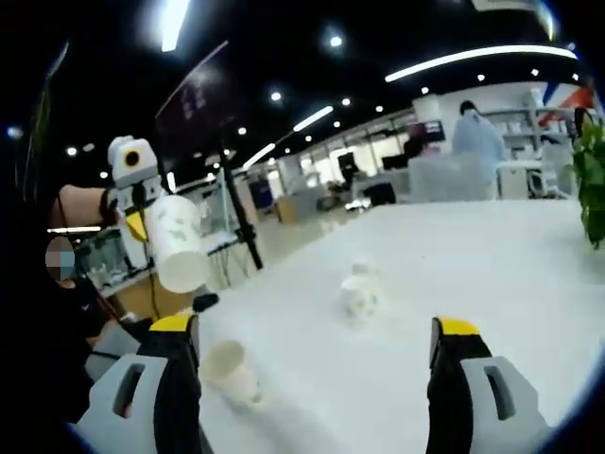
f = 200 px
### What distance is the spot at pixel (377, 201) from the camera at? Roughly is fine. Don't use digits.
Four hundred thirty centimetres.

### How far is the spot at pixel (394, 372) from where the picture was taken? Roughly is fine. Don't use digits.
Twenty centimetres.

### Given the spot at pixel (383, 323) and the spot at pixel (263, 227), return the one farther from the camera.
The spot at pixel (263, 227).

### Estimate how far the spot at pixel (359, 310) lies from the spot at pixel (263, 227) in the physical scene. Roughly is fine. Don't use digits.
Five hundred sixty-four centimetres.

### Let me know the depth of the spot at pixel (226, 390). Roughly is fine. Don't use digits.
Sixteen centimetres.

### Which one is closer up, the spot at pixel (359, 310) or the spot at pixel (306, 105)?
The spot at pixel (359, 310).

